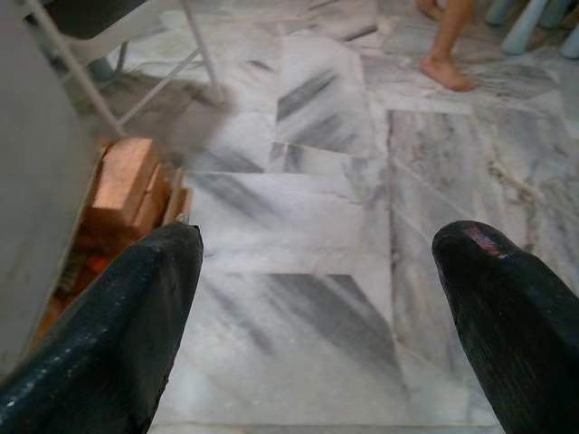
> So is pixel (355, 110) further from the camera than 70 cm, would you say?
Yep.
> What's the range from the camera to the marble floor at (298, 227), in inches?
38 in.
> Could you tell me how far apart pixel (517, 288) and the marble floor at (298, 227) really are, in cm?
89 cm.
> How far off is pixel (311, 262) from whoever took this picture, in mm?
905 mm.
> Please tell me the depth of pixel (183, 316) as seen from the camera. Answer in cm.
9 cm.
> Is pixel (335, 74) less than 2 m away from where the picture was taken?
Yep.
